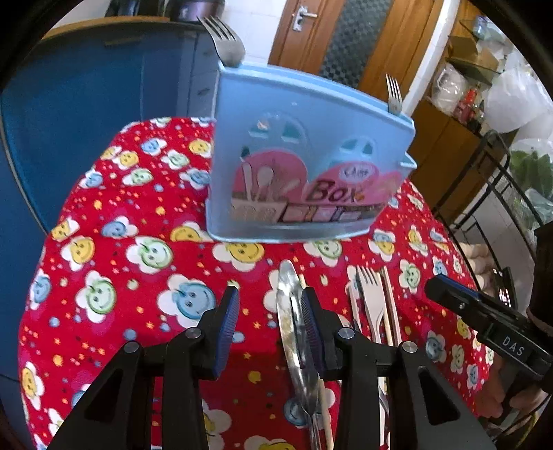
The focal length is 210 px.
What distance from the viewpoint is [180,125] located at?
11.37 inches

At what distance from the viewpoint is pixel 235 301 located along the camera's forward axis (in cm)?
11.1

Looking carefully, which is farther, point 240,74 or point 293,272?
point 293,272

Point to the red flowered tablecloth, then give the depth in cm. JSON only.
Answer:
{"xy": [137, 277], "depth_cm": 13.2}

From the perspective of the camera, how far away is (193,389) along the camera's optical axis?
5.0cm

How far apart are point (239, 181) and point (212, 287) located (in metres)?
0.07

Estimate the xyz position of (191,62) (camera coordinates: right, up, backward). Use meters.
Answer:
(-0.357, 0.770, -0.656)

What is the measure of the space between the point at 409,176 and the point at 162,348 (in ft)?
3.95

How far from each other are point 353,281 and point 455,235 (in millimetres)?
621

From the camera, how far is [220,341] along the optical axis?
0.08 meters

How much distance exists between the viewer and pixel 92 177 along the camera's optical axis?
0.632 feet

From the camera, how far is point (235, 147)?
0.12m

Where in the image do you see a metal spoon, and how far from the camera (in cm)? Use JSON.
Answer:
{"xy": [290, 311], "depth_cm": 14.7}

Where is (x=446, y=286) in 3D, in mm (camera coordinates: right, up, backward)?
(137, -39, -123)

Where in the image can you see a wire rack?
(501, 194)

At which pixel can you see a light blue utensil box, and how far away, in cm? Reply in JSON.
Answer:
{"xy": [303, 165], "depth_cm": 13.5}

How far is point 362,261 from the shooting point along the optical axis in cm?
19.3

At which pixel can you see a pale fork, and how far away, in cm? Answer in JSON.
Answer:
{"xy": [371, 301], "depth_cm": 16.3}

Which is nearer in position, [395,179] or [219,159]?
[219,159]

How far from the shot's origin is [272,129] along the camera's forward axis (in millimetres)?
112

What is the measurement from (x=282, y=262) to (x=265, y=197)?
51 millimetres

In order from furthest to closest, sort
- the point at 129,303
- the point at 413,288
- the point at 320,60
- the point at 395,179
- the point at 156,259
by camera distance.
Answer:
the point at 320,60, the point at 413,288, the point at 395,179, the point at 156,259, the point at 129,303
